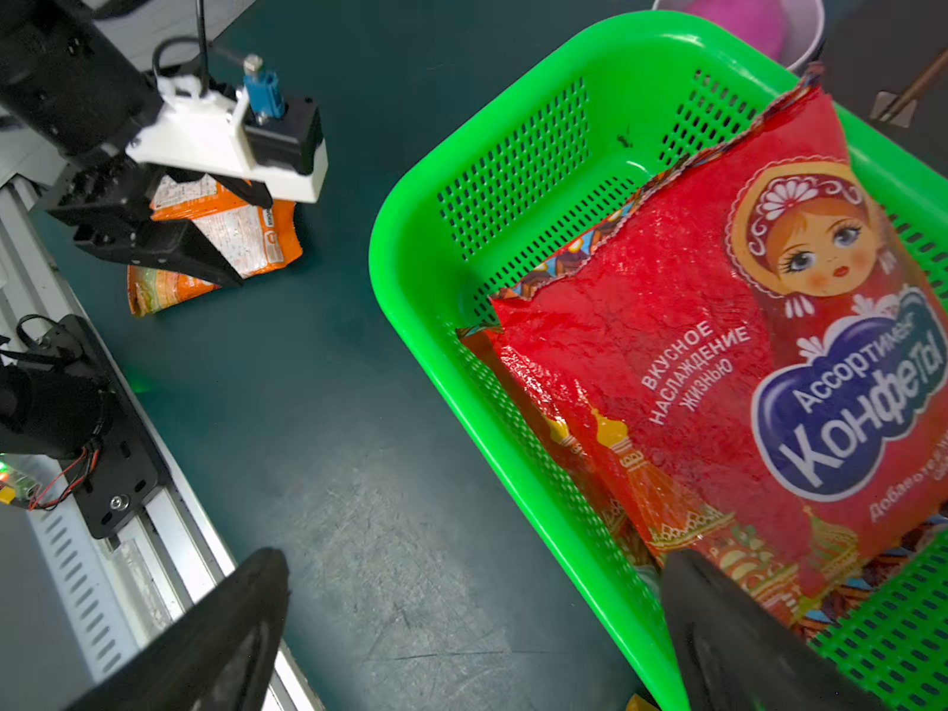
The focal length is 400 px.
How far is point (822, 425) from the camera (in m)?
0.195
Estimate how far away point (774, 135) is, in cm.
21.0
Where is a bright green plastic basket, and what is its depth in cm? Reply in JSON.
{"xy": [654, 85], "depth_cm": 28.8}
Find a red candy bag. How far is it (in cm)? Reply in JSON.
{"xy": [733, 339], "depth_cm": 20.8}
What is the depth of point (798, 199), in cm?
20.8
